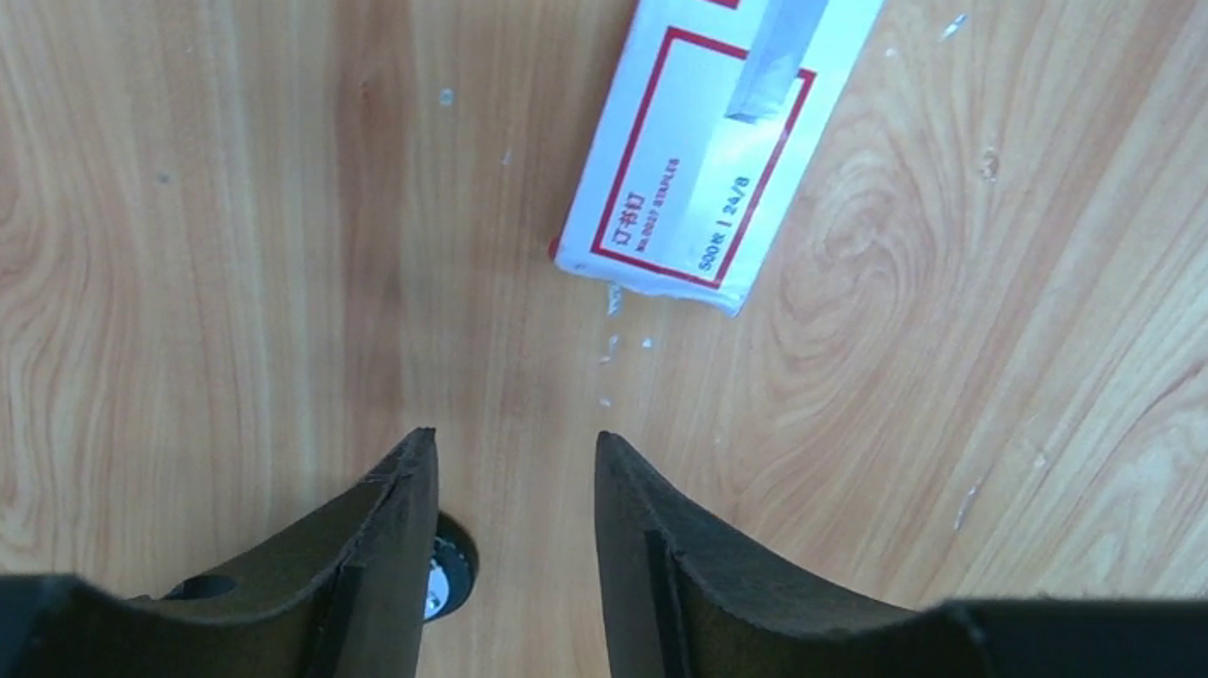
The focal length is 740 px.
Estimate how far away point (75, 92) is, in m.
0.15
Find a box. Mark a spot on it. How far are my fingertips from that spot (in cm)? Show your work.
Where the fingertips would meet: at (514, 448), depth ≈ 14.9 cm
Box: at (755, 16), depth ≈ 12.0 cm
Ahead = object depth - fingertip depth = 12.0 - 14.9 = -2.9 cm
Right of the fingertips ≈ 4.0 cm
Down from the fingertips ≈ -7.5 cm
Distance = sqrt(ahead^2 + right^2 + down^2) = sqrt((-2.9)^2 + 4.0^2 + (-7.5)^2) = 9.0 cm
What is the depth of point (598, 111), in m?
0.14
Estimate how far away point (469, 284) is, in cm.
16.2
